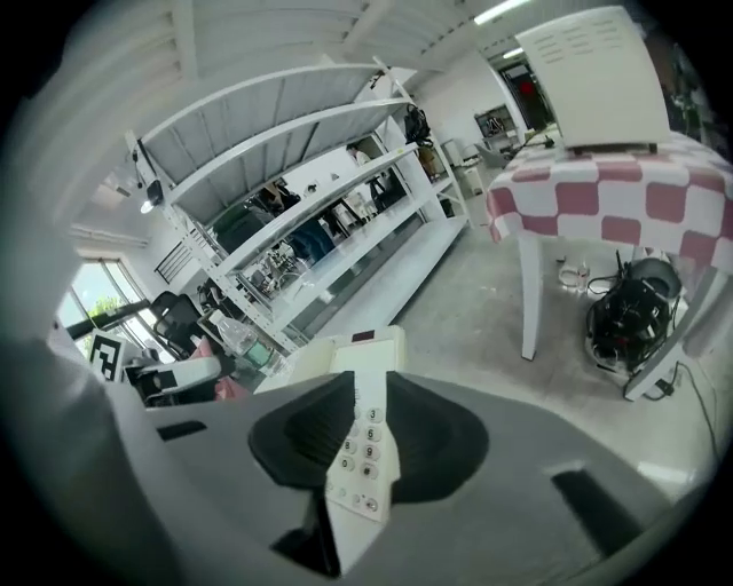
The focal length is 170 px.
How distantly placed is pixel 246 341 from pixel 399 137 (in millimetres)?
2217

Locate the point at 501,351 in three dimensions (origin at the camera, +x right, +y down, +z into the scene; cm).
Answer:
(65.4, 32.2, 70.4)

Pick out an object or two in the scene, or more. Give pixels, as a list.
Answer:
- telephone (367, 378)

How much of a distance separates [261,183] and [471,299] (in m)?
1.761

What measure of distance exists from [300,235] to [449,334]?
1.803 meters

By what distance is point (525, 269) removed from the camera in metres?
0.385

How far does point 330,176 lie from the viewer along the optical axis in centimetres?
413.7

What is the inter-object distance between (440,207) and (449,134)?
3433mm

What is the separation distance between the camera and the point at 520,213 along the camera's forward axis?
0.989ft

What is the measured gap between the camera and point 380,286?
1482mm

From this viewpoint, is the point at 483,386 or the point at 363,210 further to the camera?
the point at 363,210

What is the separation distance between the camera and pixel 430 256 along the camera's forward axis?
139.7cm

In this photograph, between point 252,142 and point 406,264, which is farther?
point 406,264

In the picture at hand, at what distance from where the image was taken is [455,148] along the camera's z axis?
3.522 metres

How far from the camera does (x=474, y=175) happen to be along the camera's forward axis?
2131mm

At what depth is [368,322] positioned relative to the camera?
47.12 inches

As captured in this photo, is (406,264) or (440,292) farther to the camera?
(406,264)

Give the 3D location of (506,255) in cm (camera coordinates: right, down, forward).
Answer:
(106.8, -24.1, 112.2)
